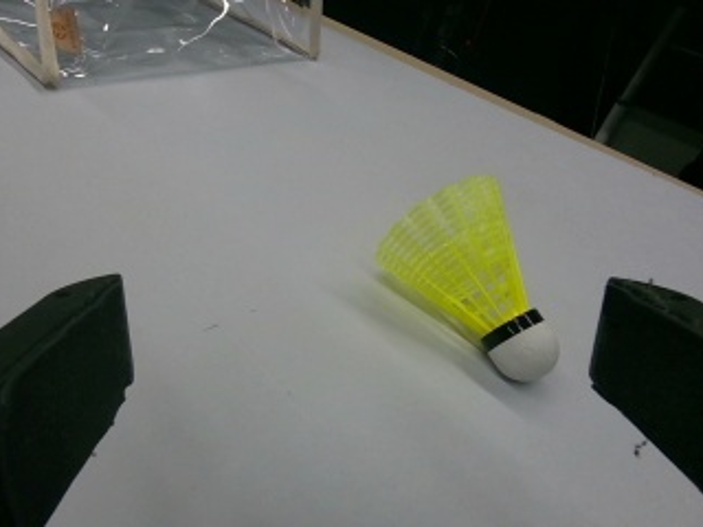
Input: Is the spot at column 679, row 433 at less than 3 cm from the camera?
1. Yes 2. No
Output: 2.
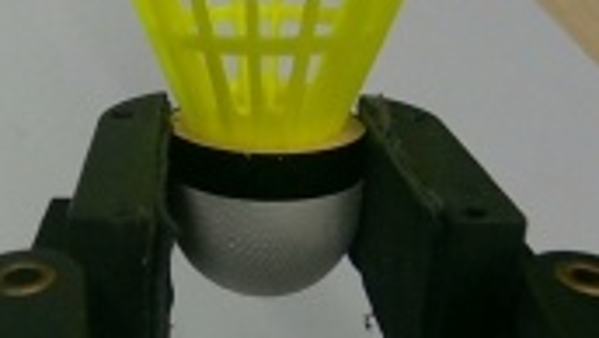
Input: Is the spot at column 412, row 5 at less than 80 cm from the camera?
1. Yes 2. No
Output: 1.
